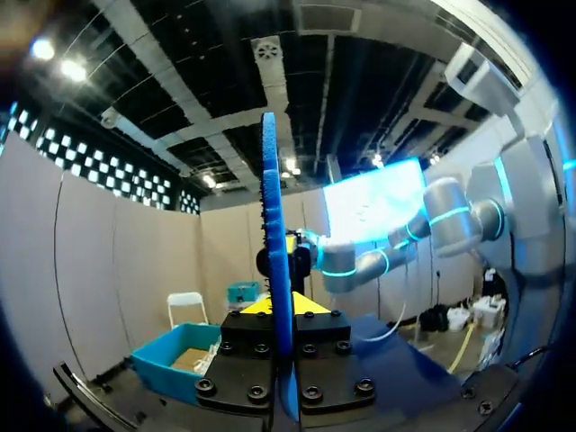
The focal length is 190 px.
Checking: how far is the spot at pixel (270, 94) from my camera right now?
Roughly 3976 millimeters.

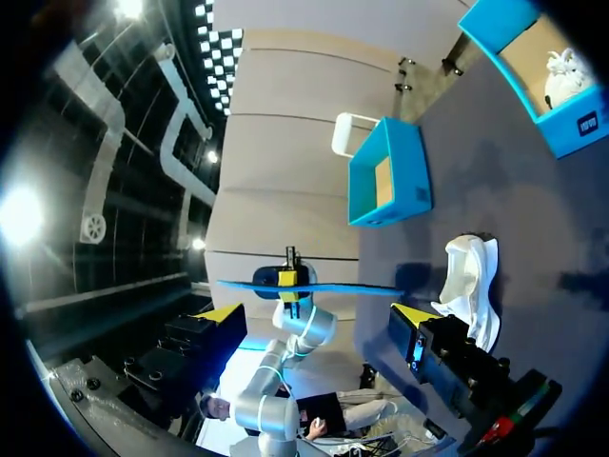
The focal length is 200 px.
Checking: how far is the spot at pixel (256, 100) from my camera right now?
Roughly 1669 millimeters.

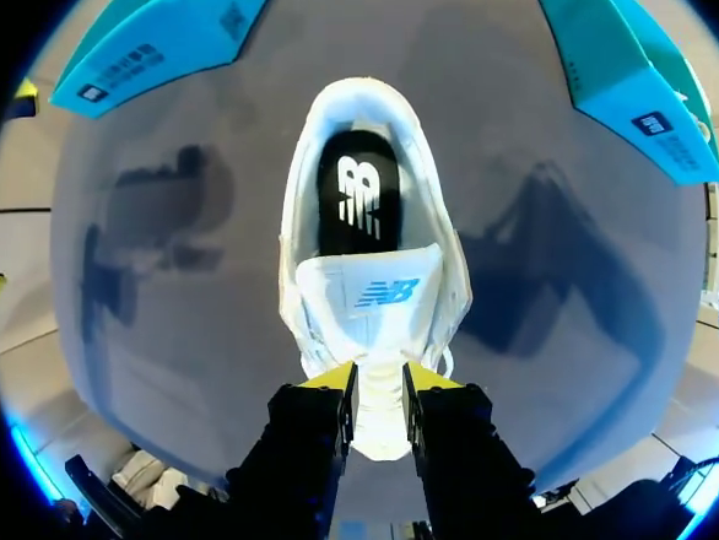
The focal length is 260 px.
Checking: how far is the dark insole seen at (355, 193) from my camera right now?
Roughly 173 millimeters.

